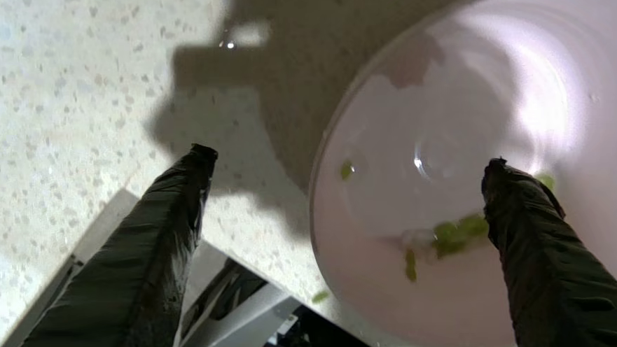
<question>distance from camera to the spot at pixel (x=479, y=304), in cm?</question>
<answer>About 18.1 cm.</answer>
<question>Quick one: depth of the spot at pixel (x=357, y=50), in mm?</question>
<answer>About 173 mm.</answer>
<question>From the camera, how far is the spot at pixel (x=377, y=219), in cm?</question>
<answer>About 19.2 cm.</answer>
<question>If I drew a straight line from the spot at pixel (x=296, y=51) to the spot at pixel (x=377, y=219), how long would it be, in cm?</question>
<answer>About 7.4 cm.</answer>
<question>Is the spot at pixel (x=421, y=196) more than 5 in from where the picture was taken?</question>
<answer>Yes.</answer>
